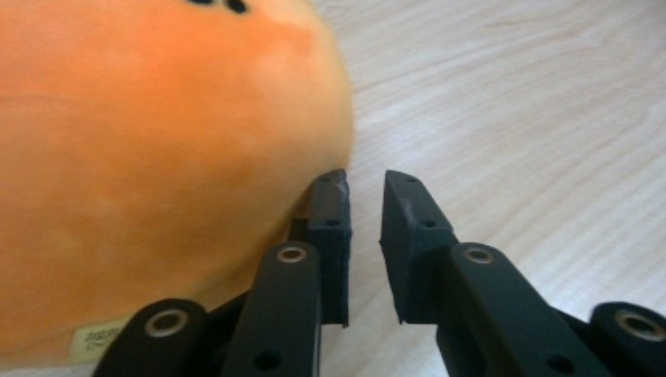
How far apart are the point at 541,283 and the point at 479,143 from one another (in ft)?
0.235

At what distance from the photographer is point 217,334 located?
0.063 metres

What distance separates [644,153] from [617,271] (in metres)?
0.072

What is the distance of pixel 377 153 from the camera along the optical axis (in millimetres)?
173

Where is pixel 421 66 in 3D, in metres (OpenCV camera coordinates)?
(0.051, -0.070, 0.201)

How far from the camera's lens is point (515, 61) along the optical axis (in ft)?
0.673

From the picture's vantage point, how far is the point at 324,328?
0.449ft

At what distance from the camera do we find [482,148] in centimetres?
17.7

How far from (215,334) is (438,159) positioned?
139 mm

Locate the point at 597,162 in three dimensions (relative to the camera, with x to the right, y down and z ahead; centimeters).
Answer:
(13.5, -1.3, 17.6)

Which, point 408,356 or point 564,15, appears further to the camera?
point 564,15

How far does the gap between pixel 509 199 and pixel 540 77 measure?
0.086 meters

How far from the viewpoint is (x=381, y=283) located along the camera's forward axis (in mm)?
145

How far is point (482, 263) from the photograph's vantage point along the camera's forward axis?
0.230 feet

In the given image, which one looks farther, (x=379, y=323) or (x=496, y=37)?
(x=496, y=37)

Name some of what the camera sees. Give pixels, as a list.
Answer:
- toy (153, 158)

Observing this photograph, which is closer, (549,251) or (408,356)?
(408,356)

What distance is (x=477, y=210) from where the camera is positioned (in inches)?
6.36
